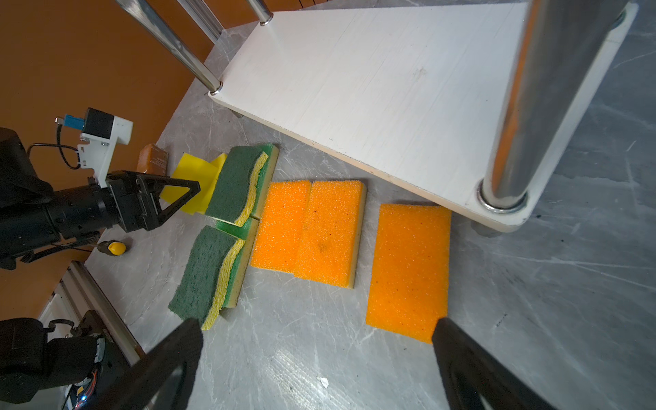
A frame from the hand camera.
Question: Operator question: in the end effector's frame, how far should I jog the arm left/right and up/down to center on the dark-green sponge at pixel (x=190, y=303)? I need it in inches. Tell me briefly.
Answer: Go 6 inches to the left and 6 inches down.

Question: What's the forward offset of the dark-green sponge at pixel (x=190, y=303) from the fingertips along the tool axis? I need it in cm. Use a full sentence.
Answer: The approach depth from the fingertips to the dark-green sponge at pixel (x=190, y=303) is about 14 centimeters.

